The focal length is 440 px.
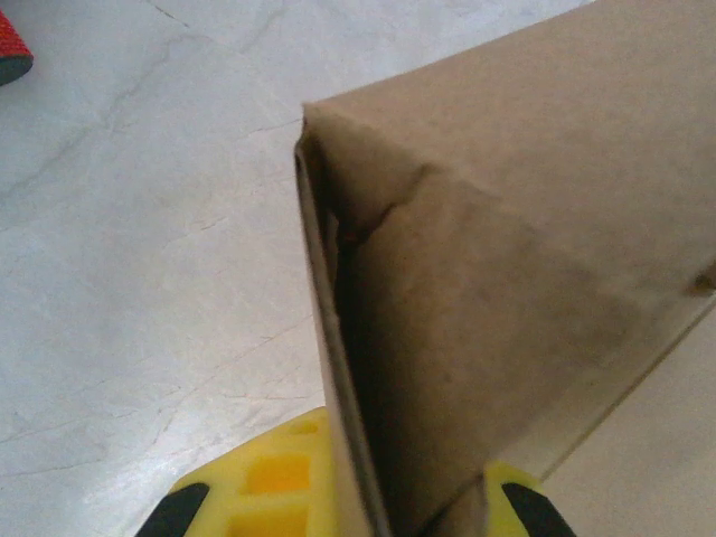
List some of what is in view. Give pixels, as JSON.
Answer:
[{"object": "upright cardboard wall", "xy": [503, 257]}, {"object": "red roll", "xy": [9, 46]}]

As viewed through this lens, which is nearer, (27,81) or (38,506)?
(27,81)

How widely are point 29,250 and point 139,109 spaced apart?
0.091 m

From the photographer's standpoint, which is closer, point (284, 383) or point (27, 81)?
point (27, 81)

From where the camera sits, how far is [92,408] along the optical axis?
0.238m

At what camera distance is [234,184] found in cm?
25.9

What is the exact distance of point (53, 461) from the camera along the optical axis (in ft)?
0.762

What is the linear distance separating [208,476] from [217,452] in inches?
9.19

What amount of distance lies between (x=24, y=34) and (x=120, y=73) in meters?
0.041

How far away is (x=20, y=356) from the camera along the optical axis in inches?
8.66

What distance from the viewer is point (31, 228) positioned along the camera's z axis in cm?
21.6

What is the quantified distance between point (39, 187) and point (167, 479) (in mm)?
178

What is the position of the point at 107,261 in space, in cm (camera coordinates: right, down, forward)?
(-13.0, -0.5, 23.3)

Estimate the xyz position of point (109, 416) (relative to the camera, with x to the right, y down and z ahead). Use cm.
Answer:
(-13.5, 8.2, 24.2)

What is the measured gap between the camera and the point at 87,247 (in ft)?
0.748

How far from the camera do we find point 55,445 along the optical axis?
0.232 metres

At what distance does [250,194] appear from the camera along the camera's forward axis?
26.4 centimetres
